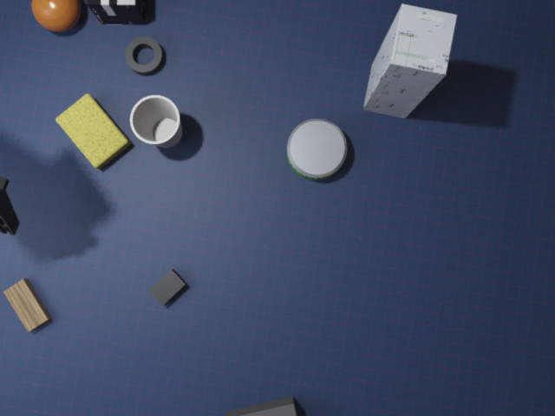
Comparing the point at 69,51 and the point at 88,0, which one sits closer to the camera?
the point at 88,0

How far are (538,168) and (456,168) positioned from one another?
0.119 m

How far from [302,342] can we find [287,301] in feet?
0.206

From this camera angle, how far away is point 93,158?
843mm

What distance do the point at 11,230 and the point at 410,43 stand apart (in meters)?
0.521

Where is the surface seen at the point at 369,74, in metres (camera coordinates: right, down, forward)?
(0.137, -0.198, 0.880)

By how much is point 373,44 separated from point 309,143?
187 millimetres

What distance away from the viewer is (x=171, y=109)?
821 millimetres

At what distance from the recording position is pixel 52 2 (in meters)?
0.826

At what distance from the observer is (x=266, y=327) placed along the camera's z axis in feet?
2.794

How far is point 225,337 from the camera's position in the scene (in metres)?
0.851

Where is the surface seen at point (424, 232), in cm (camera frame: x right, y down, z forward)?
(21.4, 3.6, 86.2)

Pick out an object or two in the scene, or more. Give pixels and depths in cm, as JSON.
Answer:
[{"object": "block", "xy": [27, 305], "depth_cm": 83.8}, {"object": "can", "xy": [316, 149], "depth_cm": 83.6}]

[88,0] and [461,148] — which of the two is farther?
[461,148]

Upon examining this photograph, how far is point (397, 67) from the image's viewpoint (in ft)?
2.192

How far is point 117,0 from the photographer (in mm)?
814

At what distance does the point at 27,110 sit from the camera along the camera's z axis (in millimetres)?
876
